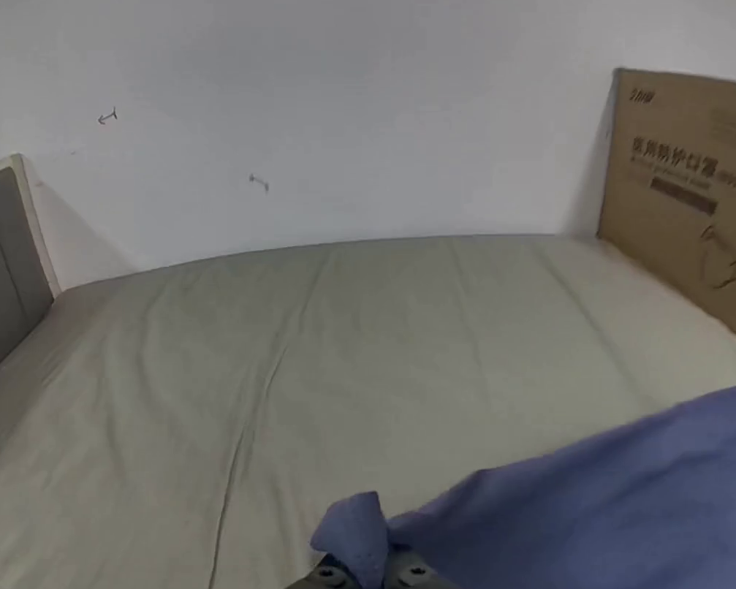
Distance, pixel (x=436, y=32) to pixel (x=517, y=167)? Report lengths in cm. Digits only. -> 39.2
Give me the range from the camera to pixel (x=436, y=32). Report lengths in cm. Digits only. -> 84.7
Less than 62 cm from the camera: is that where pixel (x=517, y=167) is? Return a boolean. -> false
